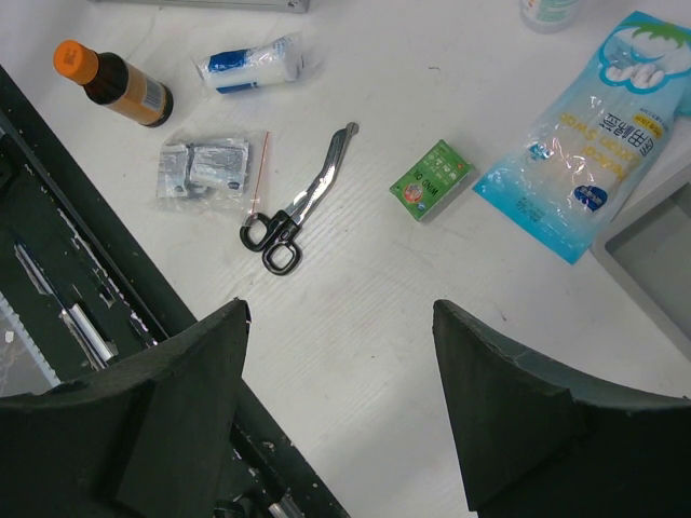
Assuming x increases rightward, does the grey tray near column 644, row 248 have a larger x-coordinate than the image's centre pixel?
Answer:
Yes.
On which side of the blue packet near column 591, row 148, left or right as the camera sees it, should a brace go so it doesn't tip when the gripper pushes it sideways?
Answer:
Right.
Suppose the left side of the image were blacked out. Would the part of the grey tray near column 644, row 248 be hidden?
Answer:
No.
